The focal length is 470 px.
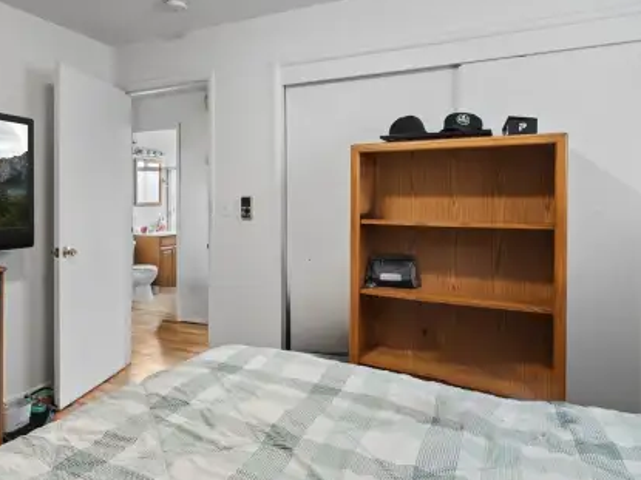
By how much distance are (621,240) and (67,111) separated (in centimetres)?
302

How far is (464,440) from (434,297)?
1.12 m

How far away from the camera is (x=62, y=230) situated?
8.82 feet

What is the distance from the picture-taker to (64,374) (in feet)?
8.98

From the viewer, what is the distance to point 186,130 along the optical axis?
4.72 meters

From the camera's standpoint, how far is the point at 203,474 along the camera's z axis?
0.94 meters

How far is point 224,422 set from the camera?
3.78 ft

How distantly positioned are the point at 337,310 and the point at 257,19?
1874 millimetres

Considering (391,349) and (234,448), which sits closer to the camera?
(234,448)

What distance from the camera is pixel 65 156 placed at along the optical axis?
2.71 metres

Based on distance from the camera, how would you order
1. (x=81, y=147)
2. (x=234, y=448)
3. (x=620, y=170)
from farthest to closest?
(x=81, y=147), (x=620, y=170), (x=234, y=448)

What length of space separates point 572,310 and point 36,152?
3.14m

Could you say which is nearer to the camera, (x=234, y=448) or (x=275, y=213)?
(x=234, y=448)

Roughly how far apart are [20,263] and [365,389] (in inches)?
94.4

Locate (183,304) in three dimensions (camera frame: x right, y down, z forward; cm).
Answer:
(-145, 68, 483)

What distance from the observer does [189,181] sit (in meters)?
4.80

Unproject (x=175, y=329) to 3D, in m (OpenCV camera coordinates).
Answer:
(-1.43, 0.87, 4.50)

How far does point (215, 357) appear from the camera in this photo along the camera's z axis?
1.60 metres

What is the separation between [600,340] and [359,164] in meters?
1.39

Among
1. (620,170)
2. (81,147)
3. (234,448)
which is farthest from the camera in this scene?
(81,147)

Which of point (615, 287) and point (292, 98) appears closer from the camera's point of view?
point (615, 287)

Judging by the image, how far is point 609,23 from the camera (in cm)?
229

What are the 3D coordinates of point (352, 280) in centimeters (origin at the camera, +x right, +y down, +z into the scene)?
(14, 19, 230)
